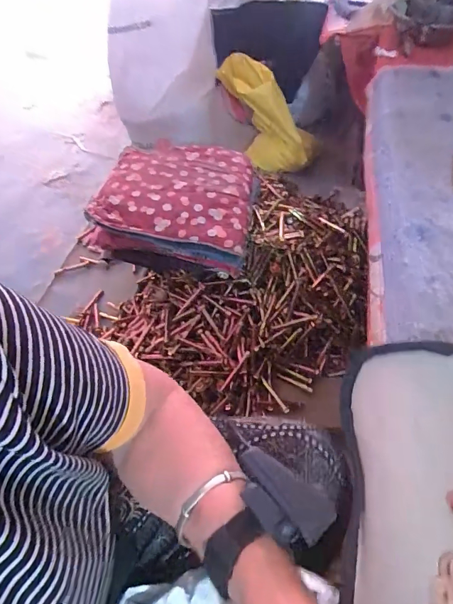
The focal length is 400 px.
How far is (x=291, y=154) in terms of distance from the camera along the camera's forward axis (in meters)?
1.413

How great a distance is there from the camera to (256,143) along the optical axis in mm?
1441

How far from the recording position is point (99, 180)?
1492 mm

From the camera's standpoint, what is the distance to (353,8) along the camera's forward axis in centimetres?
111.9

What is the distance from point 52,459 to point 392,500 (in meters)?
0.279

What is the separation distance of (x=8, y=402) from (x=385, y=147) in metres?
0.810

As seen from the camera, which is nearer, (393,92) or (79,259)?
(393,92)

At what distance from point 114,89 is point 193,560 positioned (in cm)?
191.7

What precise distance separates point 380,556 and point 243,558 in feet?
0.459

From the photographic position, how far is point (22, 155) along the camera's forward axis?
162.7 centimetres

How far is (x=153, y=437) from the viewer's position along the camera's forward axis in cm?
33.4

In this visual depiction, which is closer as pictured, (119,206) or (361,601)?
(361,601)

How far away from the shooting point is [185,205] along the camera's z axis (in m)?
0.816

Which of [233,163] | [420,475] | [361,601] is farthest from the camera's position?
[233,163]

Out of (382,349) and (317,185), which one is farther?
(317,185)

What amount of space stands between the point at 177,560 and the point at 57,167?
4.985 ft

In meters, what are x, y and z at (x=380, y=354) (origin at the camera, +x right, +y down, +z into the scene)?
(0.151, 0.052, 0.395)

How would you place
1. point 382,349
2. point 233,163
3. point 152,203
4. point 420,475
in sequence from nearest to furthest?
1. point 420,475
2. point 382,349
3. point 152,203
4. point 233,163

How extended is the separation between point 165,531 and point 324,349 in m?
0.576

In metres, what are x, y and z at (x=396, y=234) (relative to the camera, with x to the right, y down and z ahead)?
(0.216, -0.085, 0.513)

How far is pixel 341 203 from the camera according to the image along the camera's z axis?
1.252 m

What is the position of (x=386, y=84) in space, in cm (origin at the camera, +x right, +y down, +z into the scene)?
(33.2, -44.9, 83.6)

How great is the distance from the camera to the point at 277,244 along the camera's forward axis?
869 millimetres
